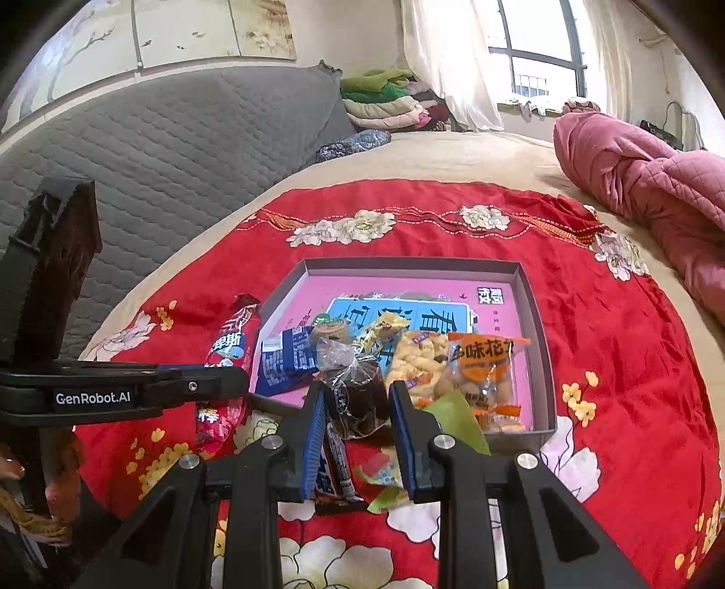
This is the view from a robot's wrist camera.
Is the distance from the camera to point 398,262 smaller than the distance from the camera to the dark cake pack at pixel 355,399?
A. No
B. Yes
A. No
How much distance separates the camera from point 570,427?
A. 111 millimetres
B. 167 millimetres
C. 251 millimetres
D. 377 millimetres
B. 167 millimetres
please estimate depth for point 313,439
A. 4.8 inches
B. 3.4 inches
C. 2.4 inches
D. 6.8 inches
B. 3.4 inches
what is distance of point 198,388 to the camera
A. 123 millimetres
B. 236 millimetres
A. 123 millimetres
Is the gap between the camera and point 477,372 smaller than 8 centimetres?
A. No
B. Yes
A. No
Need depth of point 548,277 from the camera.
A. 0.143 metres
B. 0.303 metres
B. 0.303 metres
